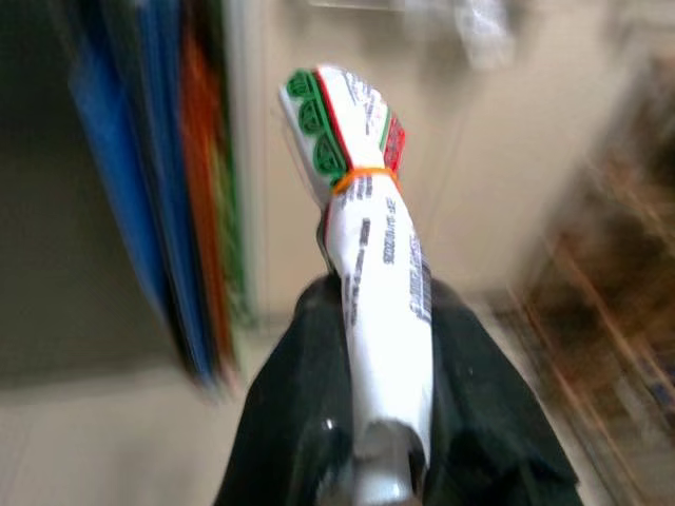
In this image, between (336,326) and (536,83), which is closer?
(336,326)

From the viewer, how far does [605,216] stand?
0.805 m

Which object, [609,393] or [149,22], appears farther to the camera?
[609,393]

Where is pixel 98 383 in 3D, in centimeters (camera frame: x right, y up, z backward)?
(-47.6, -25.3, -82.7)

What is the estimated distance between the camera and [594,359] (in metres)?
0.807

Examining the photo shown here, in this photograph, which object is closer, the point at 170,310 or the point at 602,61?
the point at 602,61

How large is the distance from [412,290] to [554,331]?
98.7cm

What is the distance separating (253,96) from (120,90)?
16.7 centimetres

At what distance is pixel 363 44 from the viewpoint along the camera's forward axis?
18.99 inches

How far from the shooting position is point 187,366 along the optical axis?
0.850 m

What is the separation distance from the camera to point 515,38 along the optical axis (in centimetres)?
51.3

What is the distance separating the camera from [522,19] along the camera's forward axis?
1.627ft

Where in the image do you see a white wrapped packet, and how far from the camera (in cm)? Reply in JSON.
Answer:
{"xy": [369, 242], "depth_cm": 7.0}

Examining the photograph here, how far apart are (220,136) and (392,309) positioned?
0.555 meters

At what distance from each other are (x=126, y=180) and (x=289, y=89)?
0.360 metres

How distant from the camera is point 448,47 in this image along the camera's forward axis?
19.83 inches

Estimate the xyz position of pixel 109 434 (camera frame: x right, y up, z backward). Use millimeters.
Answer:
(-433, -336, -785)

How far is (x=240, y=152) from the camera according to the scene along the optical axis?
0.566 meters
